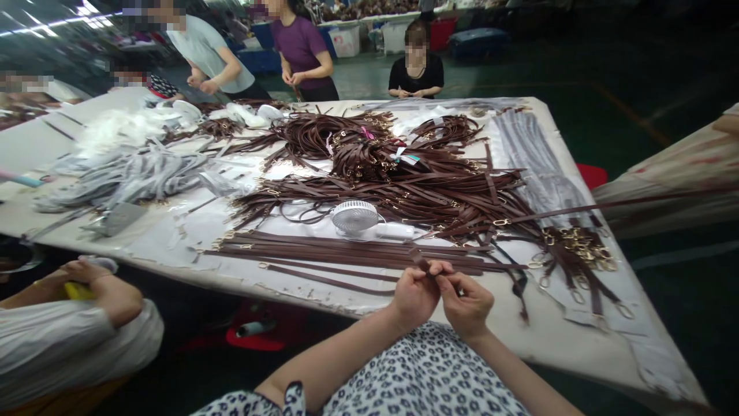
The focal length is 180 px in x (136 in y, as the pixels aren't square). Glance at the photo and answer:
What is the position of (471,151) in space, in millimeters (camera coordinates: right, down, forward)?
(541, -439, 1042)

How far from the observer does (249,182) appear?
42.96 inches

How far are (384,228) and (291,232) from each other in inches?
16.70

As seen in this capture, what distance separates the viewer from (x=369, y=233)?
747 mm

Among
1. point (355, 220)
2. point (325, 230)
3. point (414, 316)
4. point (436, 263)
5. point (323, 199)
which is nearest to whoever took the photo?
point (414, 316)

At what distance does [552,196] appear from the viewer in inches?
27.74

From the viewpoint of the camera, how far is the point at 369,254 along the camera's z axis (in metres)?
0.709

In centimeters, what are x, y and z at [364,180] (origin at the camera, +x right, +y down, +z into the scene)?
(-6.2, -19.3, 91.5)

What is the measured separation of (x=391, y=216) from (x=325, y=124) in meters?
0.927

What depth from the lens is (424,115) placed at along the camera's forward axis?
1.275 m

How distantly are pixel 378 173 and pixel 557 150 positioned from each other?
3.322ft

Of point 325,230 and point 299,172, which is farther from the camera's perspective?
point 299,172

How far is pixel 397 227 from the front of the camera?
2.408ft

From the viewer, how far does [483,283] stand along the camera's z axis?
60.4 cm

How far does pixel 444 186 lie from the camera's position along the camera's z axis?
80.7 cm

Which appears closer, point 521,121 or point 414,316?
point 414,316

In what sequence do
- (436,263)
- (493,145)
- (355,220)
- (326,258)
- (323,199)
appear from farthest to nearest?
1. (493,145)
2. (323,199)
3. (326,258)
4. (355,220)
5. (436,263)

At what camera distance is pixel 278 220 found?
870 mm

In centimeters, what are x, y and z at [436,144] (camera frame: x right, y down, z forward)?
(34.9, -50.3, 106.3)

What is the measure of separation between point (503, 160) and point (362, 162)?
75.3 centimetres

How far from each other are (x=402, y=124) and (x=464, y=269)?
1250 mm

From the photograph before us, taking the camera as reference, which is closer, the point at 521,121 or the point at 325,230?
the point at 325,230

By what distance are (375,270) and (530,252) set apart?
56.5 cm
